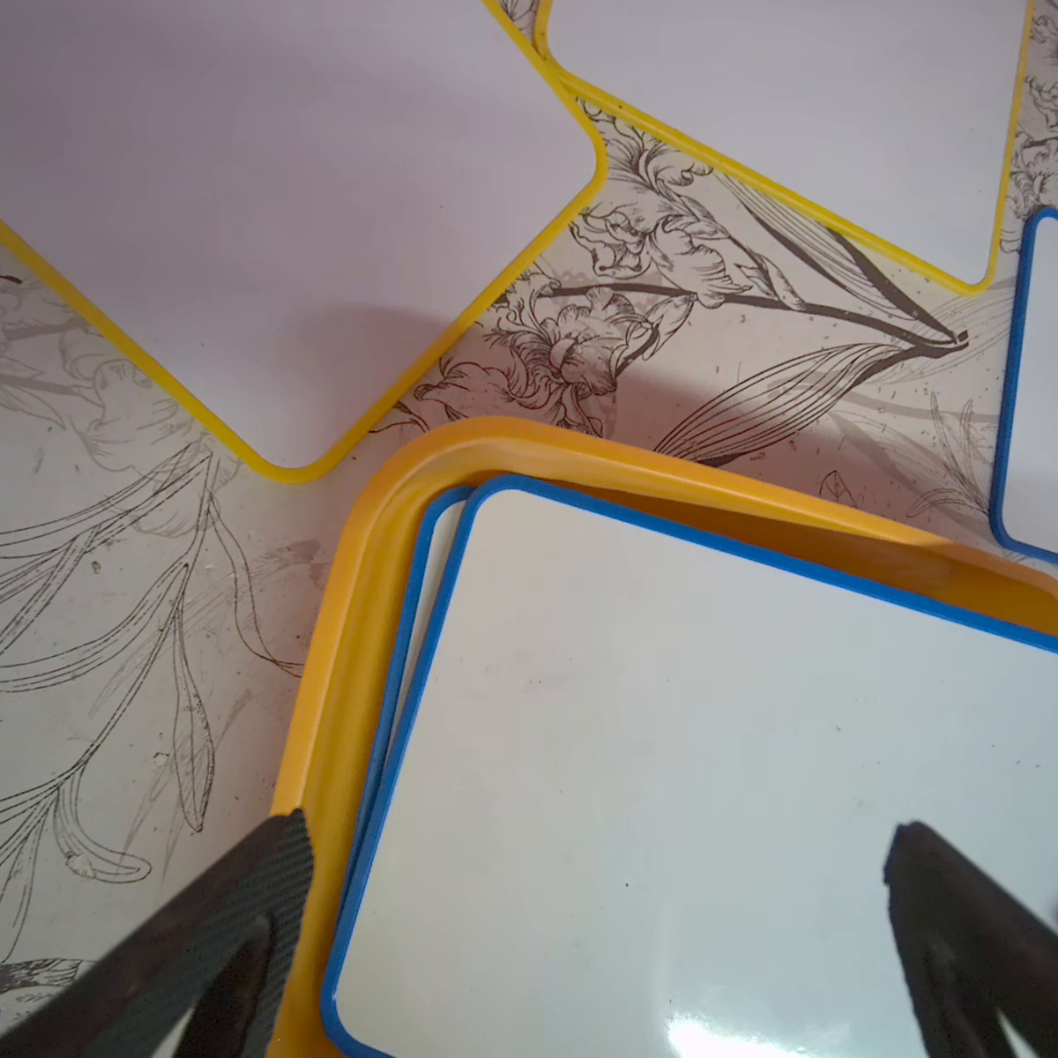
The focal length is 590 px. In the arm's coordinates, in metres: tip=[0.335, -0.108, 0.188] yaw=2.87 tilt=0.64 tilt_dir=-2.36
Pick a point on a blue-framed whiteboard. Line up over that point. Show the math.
Blue-framed whiteboard: at (698, 732)
Where the gripper would land: (484, 700)
Gap right in the image ≈ 0.074 m
Gap up in the image ≈ -0.013 m
Image right, in the arm's axes = (cos(yaw), sin(yaw)) = (cos(2.87), sin(2.87)) = (-0.963, 0.268)
Image up, in the arm's axes = (-sin(yaw), cos(yaw)) = (-0.268, -0.963)
Move = gap right × image right + gap up × image up = 0.074 × (-0.963, 0.268) + (-0.013) × (-0.268, -0.963) = (-0.068, 0.032) m
Goal = tip + move = (0.335, -0.108) + (-0.068, 0.032) = (0.267, -0.076) m
Distance to move = √((-0.068)² + 0.032²) = 0.075 m
Lined up already (within 0.02 m)? 0.075 ≥ 0.02, so no
